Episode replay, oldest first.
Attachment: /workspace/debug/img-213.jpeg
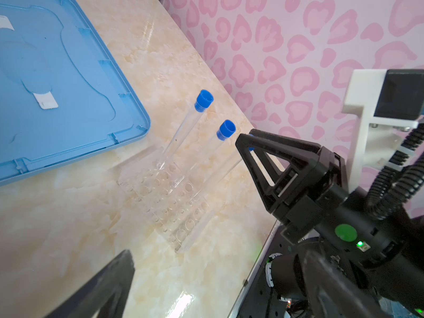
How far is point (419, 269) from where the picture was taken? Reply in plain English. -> I'd say 12.9 cm.
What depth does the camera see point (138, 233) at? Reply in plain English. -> Maybe 24.9 cm.
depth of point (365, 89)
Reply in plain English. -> Looks like 12.6 cm.
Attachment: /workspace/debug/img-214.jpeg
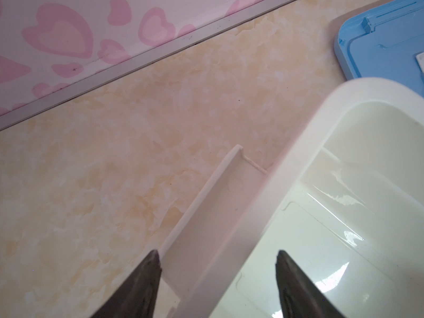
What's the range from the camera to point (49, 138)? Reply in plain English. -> It's 27.6 cm away.
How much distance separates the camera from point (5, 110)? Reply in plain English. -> About 29.5 cm from the camera.
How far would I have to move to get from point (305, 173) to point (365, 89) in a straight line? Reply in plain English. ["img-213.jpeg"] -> They're about 7.1 cm apart.
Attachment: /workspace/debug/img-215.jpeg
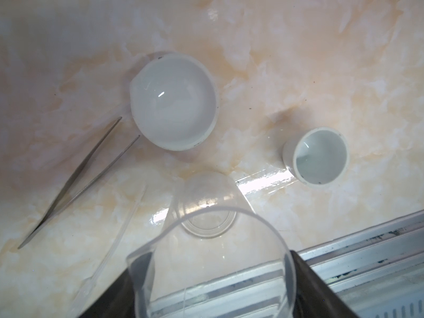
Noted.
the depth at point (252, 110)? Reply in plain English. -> The depth is 16.1 cm.
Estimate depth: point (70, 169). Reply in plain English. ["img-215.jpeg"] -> Maybe 15.9 cm.
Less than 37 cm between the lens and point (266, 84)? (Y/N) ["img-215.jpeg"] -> Y
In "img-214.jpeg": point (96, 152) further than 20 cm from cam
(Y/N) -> Y
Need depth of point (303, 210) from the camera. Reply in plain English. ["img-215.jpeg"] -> I'd estimate 17.9 cm.
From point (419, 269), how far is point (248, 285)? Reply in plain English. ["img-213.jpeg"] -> Approximately 22.6 cm.
